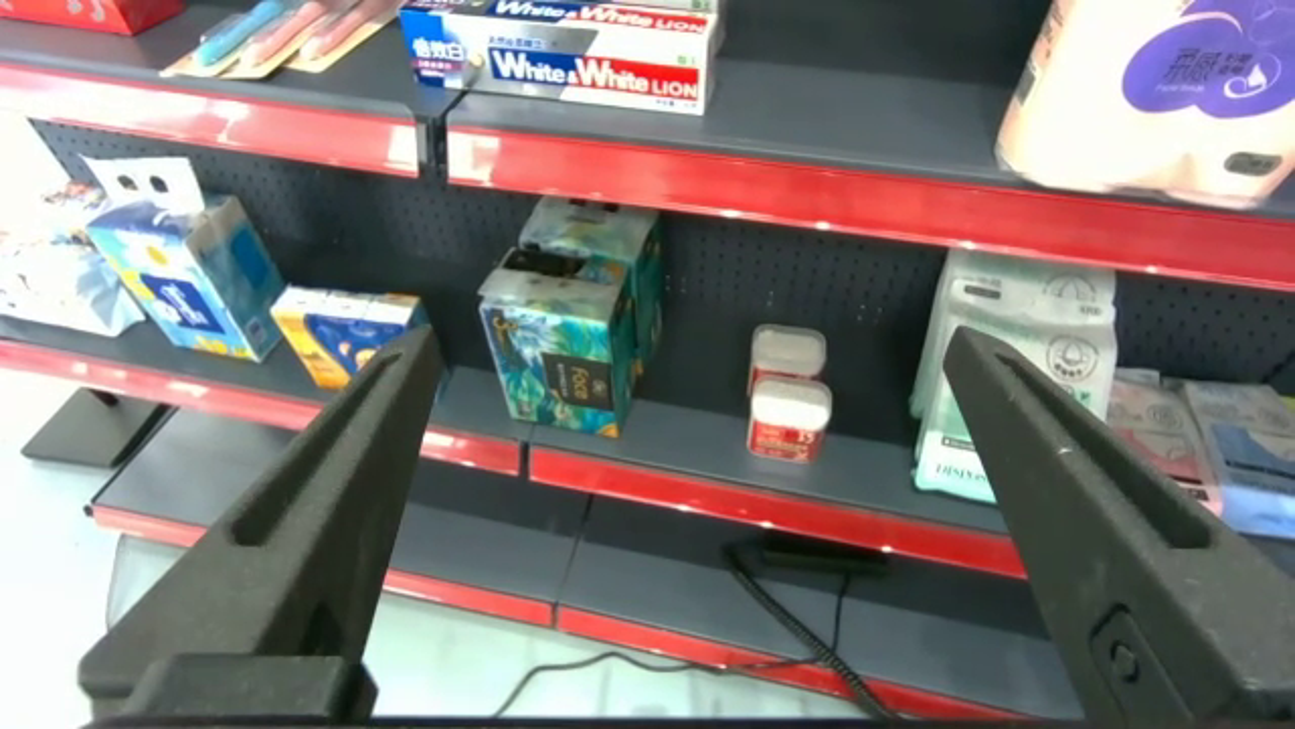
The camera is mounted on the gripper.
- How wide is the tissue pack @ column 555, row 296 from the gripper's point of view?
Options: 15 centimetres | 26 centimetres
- 15 centimetres
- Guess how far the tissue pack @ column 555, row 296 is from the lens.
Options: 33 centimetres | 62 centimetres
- 62 centimetres
